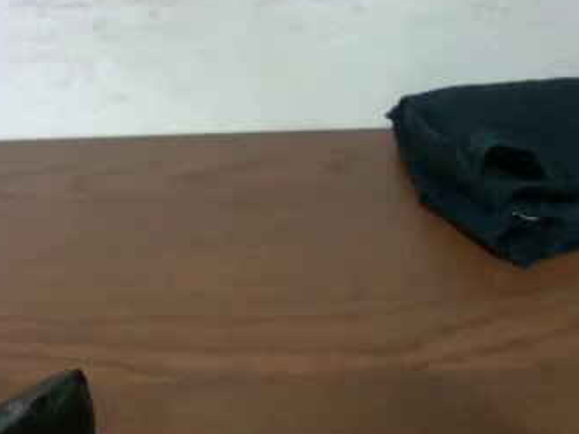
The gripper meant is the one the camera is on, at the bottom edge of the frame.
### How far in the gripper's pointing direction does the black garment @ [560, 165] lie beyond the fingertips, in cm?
35.0 cm

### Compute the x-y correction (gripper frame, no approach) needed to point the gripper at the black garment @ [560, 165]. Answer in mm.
150 mm right / 84 mm down

